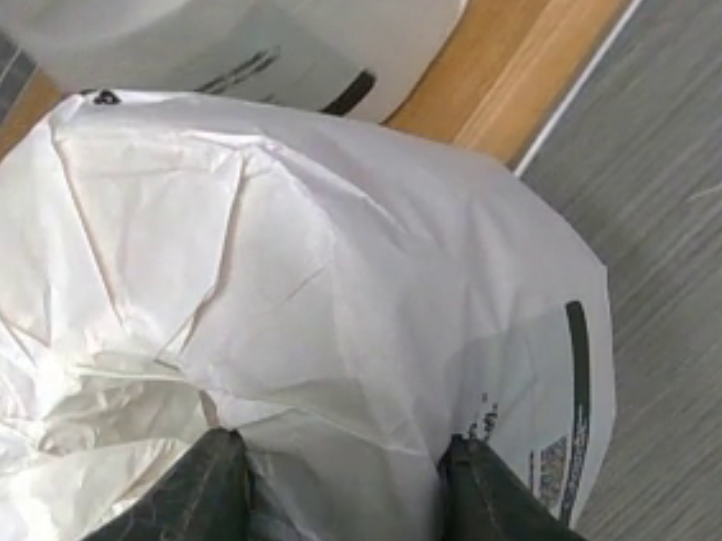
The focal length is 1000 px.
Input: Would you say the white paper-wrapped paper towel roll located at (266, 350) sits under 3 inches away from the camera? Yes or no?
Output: No
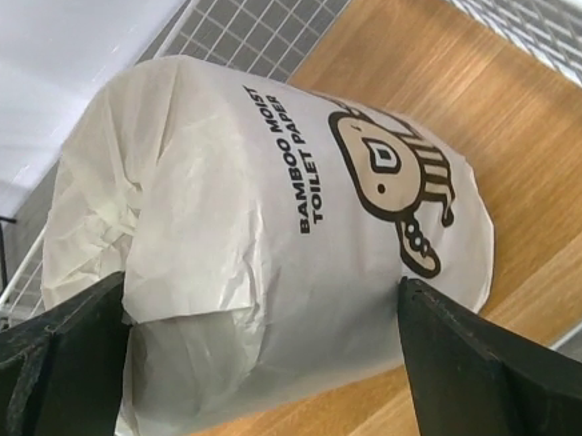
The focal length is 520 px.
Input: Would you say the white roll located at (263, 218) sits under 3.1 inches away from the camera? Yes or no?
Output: No
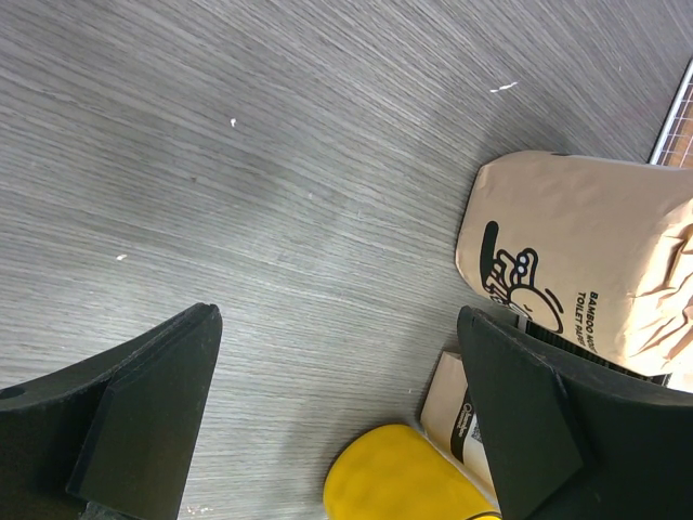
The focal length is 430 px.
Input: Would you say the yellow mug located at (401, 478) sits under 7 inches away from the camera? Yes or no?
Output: No
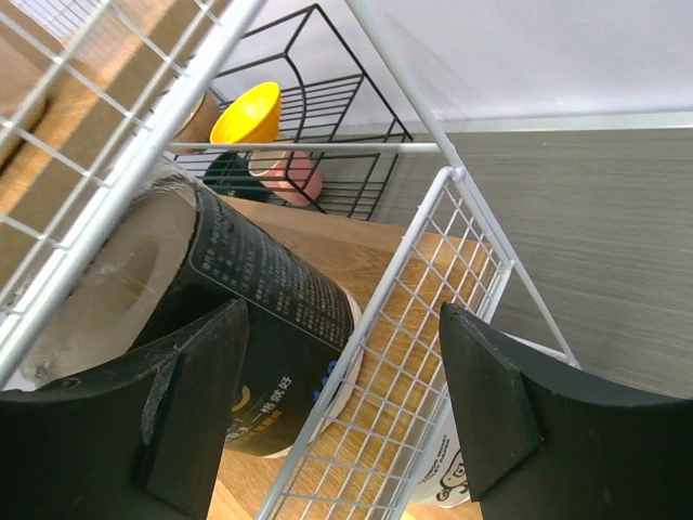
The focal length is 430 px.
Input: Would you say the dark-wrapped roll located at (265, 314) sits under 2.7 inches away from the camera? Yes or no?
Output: No
